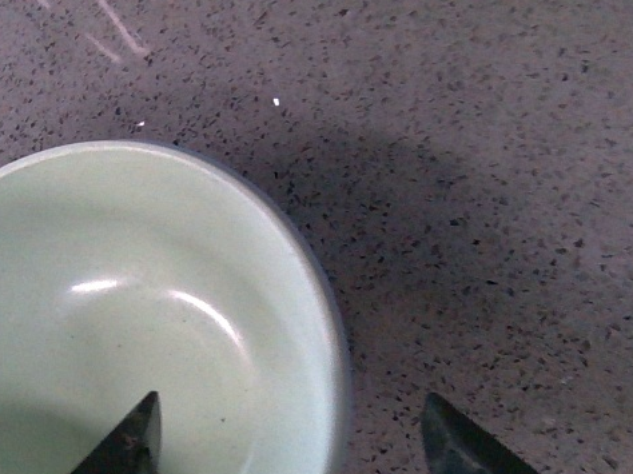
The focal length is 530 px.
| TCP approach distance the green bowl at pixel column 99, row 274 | 9.3 cm. |
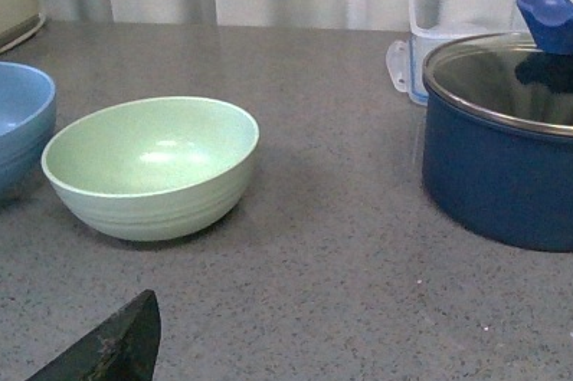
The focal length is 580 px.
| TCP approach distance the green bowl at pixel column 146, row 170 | 29.6 cm. |
